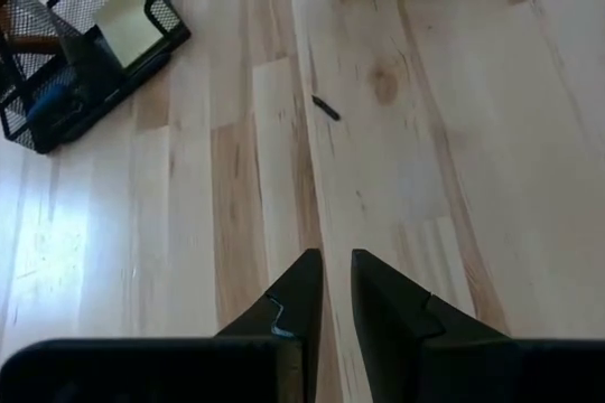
how much to move the arm left or right and up or down so it lines up with the dark stick @ (318, 101)
Answer:
Left by 0.004 metres and up by 0.034 metres
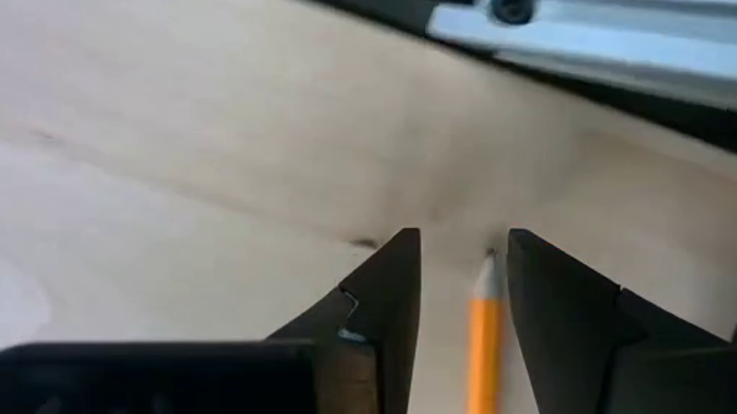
how much to move the arm left or right and up or down so it lines up with the pencil @ (486, 296)
Answer:
Right by 0.005 metres and down by 0.018 metres
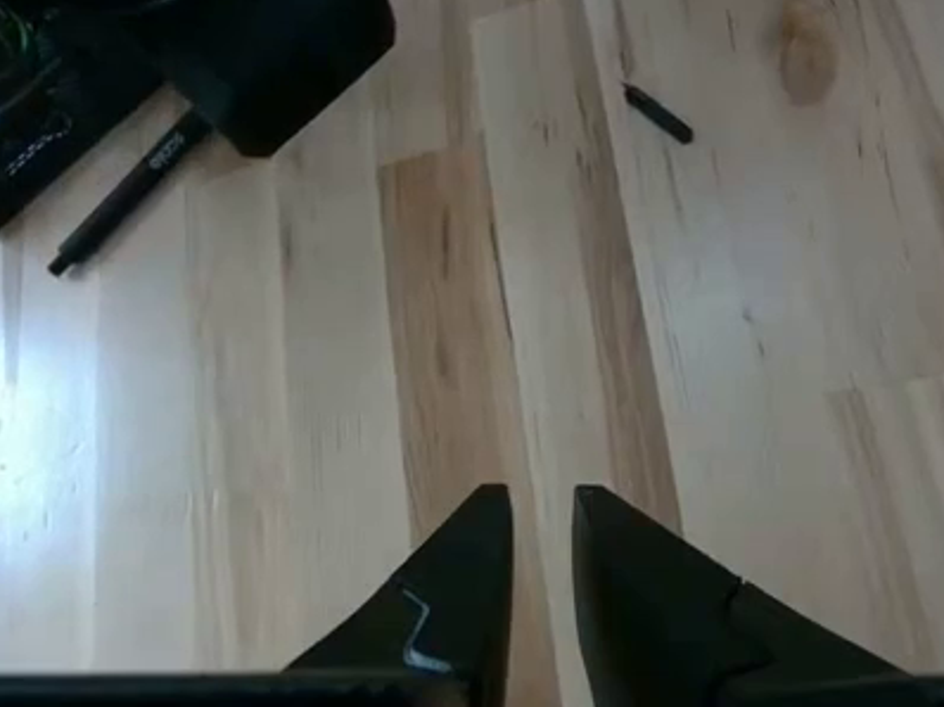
how much to move the arm left or right and up or down so it lines up with the dark stick @ (186, 134)
Answer:
Left by 0.139 metres and up by 0.047 metres
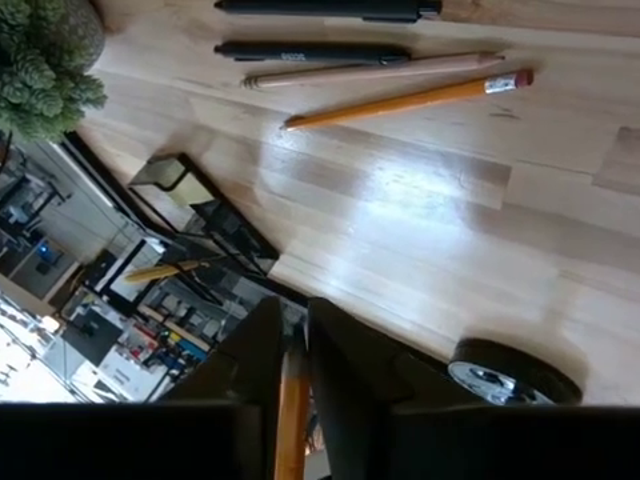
how much to move the arm left or right and up or down so it lines up with the pencil @ (507, 82)
Answer:
Right by 0.103 metres and up by 0.058 metres
